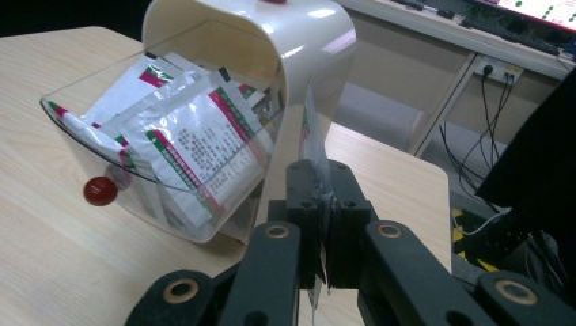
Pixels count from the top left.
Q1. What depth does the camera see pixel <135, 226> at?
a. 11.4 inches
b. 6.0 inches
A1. a.

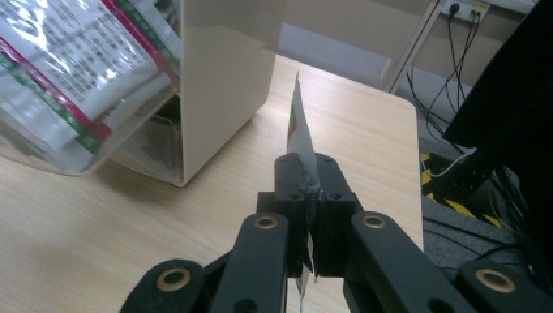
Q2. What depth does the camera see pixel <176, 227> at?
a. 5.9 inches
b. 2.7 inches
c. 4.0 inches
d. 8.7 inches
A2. d.

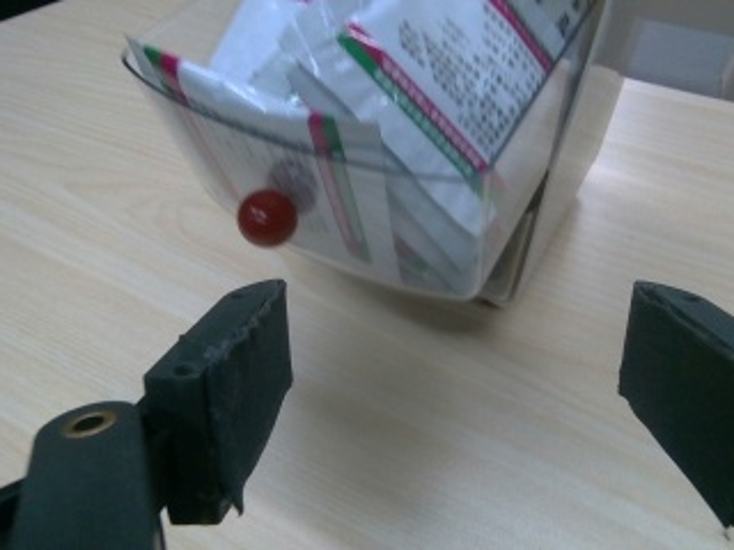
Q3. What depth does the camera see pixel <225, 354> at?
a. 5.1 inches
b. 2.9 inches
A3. b.

